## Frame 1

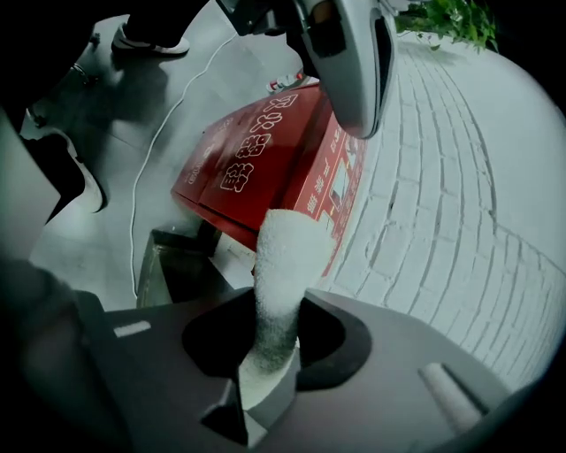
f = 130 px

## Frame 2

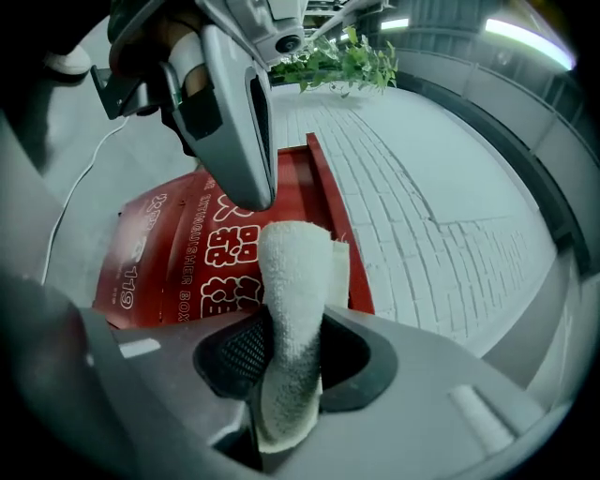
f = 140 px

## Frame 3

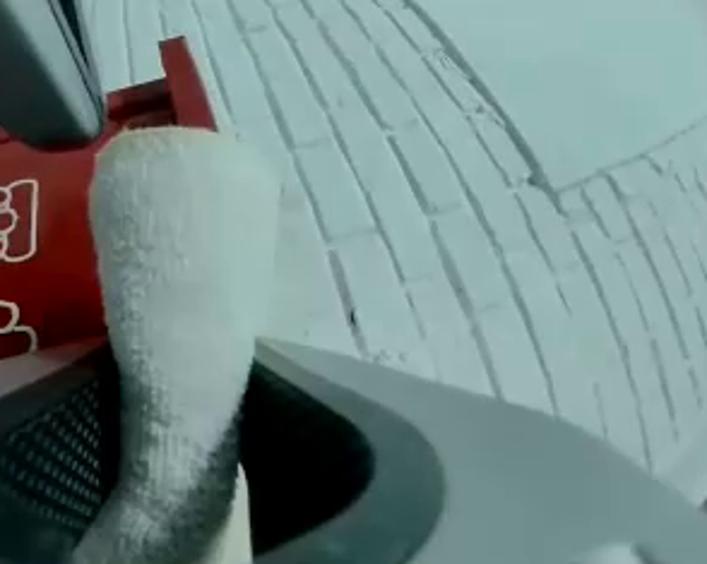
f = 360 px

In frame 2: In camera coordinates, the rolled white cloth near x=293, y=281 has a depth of 3.2 inches.
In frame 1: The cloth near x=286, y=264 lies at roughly 3.3 inches from the camera.
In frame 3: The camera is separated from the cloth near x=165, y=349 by 3.0 inches.
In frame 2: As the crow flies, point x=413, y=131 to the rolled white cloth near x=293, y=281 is 48.5 inches.
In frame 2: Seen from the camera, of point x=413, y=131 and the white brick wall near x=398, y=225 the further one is point x=413, y=131.
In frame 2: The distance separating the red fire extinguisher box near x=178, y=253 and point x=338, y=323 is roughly 8.0 inches.
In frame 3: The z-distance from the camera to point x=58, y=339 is 4.6 inches.
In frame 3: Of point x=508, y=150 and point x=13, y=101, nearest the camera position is point x=13, y=101.
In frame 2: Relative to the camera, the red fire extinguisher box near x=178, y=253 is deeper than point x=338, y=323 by 3.4 inches.
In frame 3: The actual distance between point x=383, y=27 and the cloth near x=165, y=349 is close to 24.4 inches.
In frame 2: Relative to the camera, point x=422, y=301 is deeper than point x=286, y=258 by 7.9 inches.
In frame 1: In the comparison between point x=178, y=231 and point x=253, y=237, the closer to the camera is point x=253, y=237.
